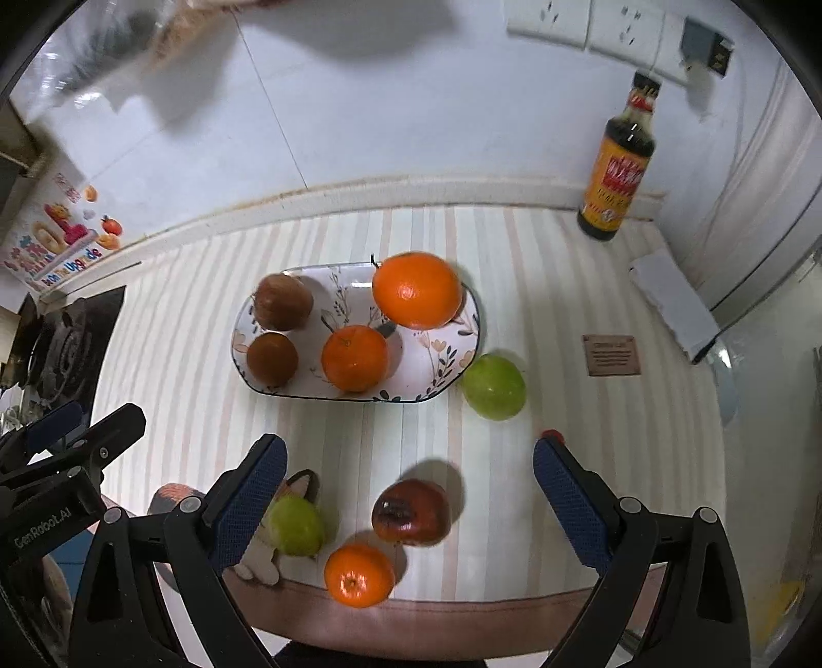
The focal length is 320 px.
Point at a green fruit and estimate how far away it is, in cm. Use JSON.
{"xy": [492, 384], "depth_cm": 26.2}
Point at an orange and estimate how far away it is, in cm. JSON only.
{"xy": [415, 286], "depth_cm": 27.6}
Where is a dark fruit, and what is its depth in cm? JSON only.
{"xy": [412, 513], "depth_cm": 21.4}
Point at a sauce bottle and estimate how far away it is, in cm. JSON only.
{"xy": [629, 145], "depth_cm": 22.6}
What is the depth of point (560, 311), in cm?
33.2
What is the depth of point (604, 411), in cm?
28.3
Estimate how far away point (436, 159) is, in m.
0.355
